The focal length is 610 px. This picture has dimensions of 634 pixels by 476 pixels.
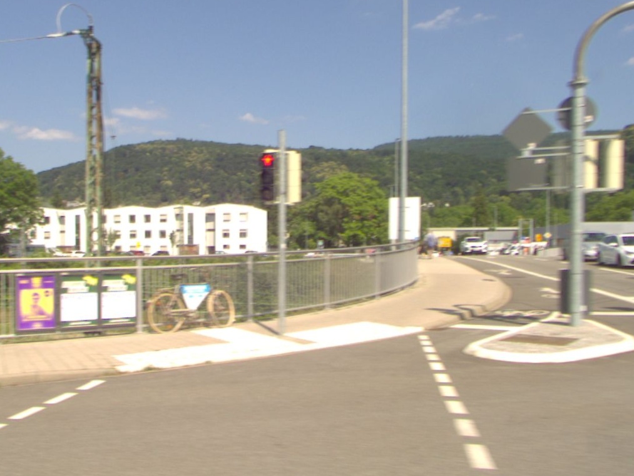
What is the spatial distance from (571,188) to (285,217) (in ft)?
16.4

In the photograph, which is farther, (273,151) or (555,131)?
(555,131)

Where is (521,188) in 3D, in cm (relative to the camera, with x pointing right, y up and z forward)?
(353, 84, 1178)

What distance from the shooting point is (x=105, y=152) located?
1905 cm

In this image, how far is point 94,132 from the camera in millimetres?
18722

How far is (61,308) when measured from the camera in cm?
940

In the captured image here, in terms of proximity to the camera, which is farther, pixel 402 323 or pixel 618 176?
pixel 402 323

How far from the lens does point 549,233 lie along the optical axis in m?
85.8

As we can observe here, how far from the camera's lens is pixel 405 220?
743 inches

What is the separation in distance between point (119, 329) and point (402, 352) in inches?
182

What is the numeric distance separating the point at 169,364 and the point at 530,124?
7.59 m

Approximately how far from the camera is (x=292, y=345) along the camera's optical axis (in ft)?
32.5

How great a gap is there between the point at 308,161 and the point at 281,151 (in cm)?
55

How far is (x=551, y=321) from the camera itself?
12507 mm

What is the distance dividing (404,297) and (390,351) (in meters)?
7.33

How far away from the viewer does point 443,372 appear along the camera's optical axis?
25.5 ft

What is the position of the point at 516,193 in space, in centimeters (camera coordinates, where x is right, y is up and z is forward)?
(347, 76, 1181)

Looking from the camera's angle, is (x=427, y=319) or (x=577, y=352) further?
(x=427, y=319)

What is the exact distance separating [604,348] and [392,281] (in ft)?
26.0

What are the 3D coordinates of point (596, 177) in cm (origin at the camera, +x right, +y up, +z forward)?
(470, 98, 1165)

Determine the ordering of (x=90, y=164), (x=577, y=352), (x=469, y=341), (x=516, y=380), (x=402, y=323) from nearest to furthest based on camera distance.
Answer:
(x=516, y=380) → (x=577, y=352) → (x=469, y=341) → (x=402, y=323) → (x=90, y=164)

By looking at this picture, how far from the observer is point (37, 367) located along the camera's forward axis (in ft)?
23.8

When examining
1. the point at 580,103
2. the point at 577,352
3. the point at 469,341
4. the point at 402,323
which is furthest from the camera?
the point at 402,323
